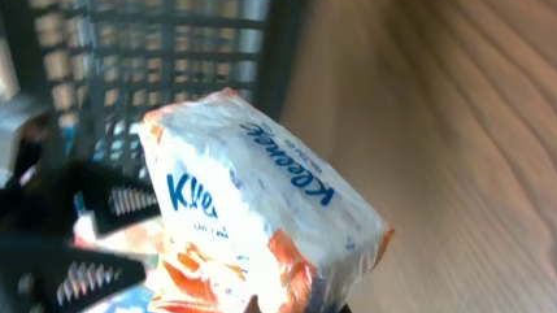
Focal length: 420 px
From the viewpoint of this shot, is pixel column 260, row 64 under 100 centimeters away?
yes
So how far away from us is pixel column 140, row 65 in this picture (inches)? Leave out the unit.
16.8
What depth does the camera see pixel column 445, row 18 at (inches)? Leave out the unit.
7.6
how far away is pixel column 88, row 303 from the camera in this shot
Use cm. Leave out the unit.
24.3
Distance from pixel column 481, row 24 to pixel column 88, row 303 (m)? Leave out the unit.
0.248
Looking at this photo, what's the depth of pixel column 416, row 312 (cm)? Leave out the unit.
20.7
